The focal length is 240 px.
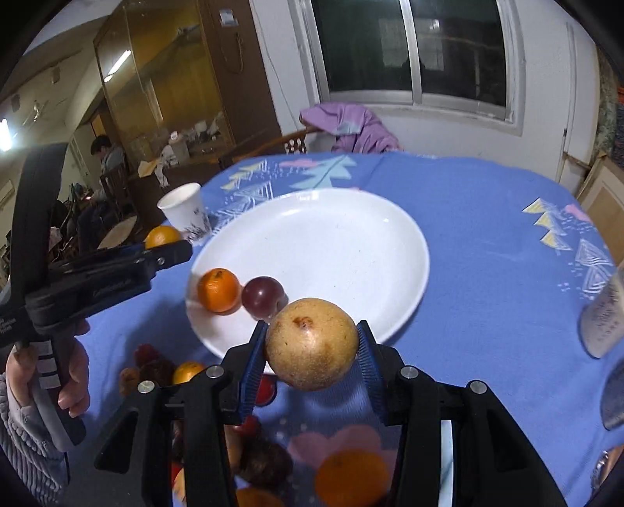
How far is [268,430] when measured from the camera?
157 mm

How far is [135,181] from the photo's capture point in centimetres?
123.1

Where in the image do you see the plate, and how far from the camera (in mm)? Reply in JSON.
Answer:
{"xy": [351, 218], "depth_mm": 304}

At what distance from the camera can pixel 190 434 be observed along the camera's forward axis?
45mm

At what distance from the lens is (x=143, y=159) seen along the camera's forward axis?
1.343m

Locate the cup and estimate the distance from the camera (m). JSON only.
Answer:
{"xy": [183, 211], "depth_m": 0.304}

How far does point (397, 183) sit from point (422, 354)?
28.4 cm

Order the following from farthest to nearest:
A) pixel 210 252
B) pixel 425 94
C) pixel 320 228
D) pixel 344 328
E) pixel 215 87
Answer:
pixel 425 94
pixel 215 87
pixel 320 228
pixel 210 252
pixel 344 328

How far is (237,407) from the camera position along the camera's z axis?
6.1 cm

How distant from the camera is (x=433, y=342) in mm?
184

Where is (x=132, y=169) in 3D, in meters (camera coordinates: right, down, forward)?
(-1.435, -0.761, 1.386)

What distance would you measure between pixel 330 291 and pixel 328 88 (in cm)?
140.8

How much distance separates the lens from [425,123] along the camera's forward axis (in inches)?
38.28

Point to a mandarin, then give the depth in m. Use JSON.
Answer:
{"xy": [218, 291], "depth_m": 0.216}

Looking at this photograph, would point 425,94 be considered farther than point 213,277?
Yes

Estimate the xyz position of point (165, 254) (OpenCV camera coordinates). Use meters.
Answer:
(-0.109, -0.009, 0.154)

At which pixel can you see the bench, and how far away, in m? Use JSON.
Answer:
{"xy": [488, 242], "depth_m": 0.248}

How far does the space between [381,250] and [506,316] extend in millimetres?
157

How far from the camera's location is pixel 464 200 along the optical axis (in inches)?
12.28

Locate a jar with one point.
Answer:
(603,316)

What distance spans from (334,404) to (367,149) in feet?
2.981

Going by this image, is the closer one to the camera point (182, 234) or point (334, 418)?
point (334, 418)
